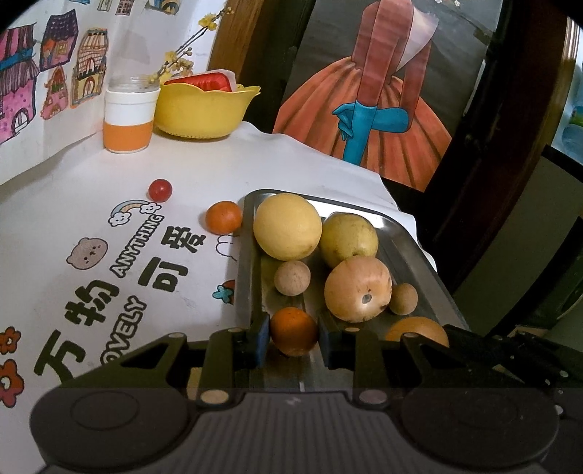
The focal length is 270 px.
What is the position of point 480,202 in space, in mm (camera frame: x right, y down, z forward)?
(637, -170, 752)

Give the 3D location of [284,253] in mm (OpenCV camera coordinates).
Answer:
(-7, 0, 210)

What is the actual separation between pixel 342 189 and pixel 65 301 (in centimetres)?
38.7

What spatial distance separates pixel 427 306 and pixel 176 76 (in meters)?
0.467

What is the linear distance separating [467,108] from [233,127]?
808 mm

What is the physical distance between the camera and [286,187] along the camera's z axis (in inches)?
14.03

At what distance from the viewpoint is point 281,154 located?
1.514ft

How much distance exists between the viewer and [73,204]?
0.200 meters

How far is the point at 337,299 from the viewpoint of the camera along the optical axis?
0.180m

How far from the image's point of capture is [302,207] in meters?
0.214

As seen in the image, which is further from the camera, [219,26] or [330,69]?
[330,69]

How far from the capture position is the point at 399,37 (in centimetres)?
56.9

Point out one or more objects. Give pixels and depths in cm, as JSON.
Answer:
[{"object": "cherry tomato", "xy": [159, 190], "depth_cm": 23.8}, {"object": "small orange", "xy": [293, 335], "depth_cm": 13.6}]

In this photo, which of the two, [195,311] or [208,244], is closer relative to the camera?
[195,311]

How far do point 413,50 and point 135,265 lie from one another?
0.892 meters

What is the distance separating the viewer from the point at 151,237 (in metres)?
0.205

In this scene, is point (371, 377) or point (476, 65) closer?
point (371, 377)

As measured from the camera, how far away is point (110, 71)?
0.245m
